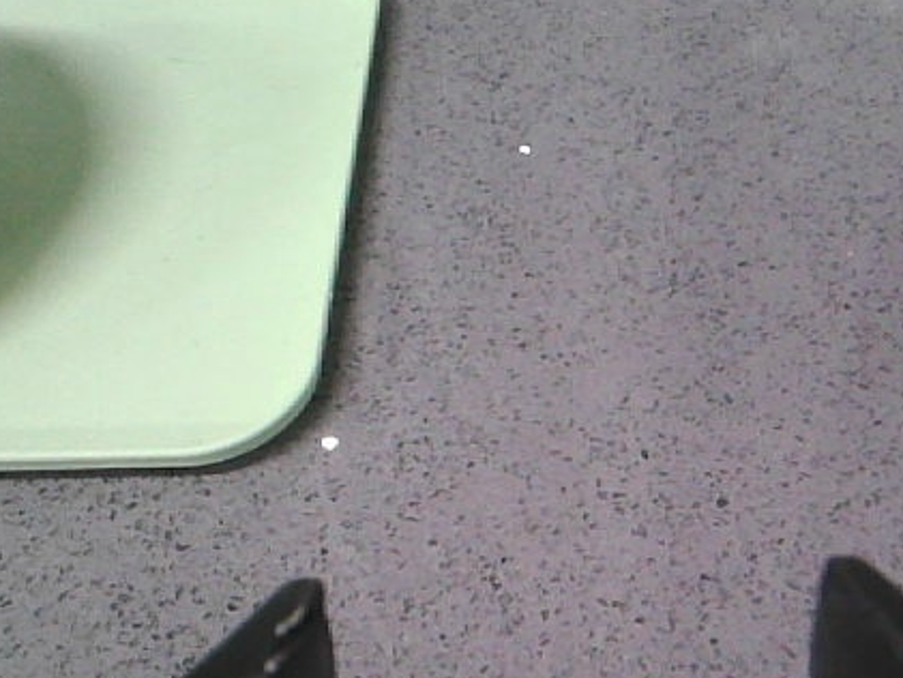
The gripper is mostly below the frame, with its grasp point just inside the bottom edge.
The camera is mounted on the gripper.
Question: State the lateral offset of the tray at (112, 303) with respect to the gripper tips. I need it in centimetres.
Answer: Left: 15.5 cm

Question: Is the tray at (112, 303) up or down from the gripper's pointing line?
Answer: Down

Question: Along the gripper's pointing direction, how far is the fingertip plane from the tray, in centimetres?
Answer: Roughly 23.6 cm

